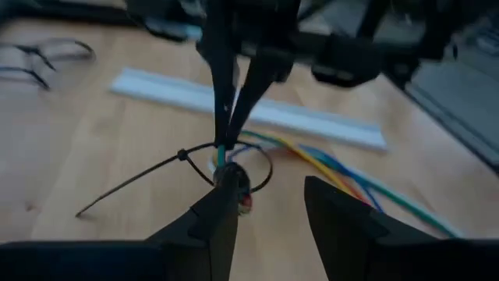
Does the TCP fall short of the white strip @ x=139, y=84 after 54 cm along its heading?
No.
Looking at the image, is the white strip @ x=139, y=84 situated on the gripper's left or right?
Relative to the gripper, the white strip @ x=139, y=84 is on the left.
